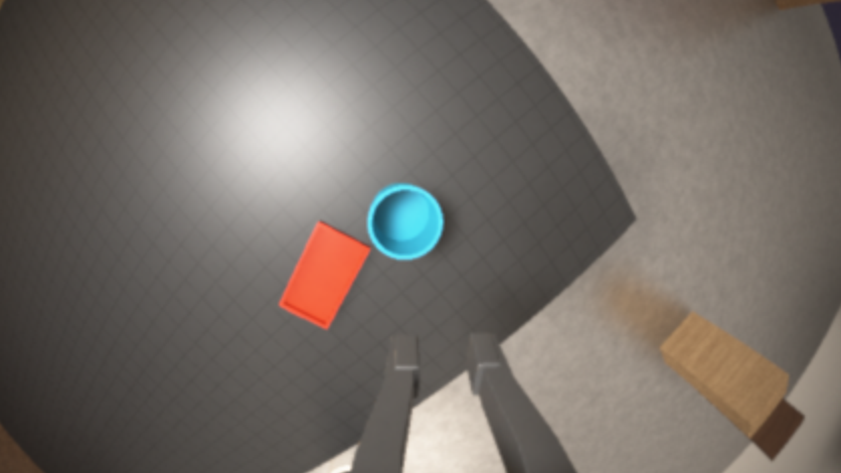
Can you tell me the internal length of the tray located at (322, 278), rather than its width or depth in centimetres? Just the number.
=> 9.4
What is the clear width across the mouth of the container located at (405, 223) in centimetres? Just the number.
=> 5.7
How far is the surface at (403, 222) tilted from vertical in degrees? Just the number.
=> 90
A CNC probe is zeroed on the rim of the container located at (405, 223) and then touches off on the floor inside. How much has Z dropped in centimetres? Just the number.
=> 5.4
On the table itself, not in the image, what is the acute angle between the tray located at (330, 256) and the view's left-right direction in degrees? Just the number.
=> 60
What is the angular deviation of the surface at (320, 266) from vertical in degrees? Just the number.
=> 90
